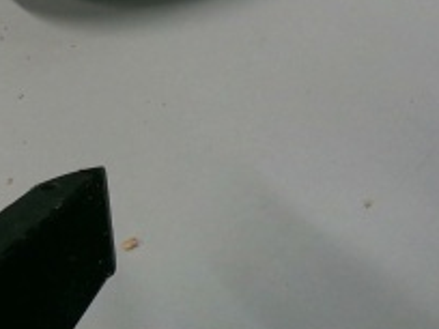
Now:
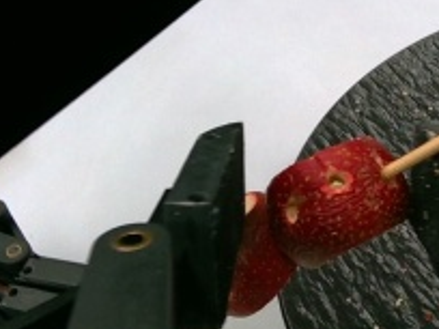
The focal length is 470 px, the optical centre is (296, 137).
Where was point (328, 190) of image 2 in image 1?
moved
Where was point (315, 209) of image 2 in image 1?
moved
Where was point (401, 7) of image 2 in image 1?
out of view
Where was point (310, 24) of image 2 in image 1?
out of view
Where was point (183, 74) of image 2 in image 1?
out of view
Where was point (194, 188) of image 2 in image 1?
on the gripper
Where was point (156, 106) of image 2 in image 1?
out of view
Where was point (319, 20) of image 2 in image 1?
out of view
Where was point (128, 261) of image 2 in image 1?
on the gripper
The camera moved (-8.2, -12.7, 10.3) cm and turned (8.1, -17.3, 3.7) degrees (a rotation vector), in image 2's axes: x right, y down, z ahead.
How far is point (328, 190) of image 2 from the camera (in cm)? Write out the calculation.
In image 1: it moved, so can't triangulate
Estimated depth ≈ 9.3 cm
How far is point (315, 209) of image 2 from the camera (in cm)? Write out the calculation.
In image 1: it moved, so can't triangulate
Estimated depth ≈ 9.2 cm
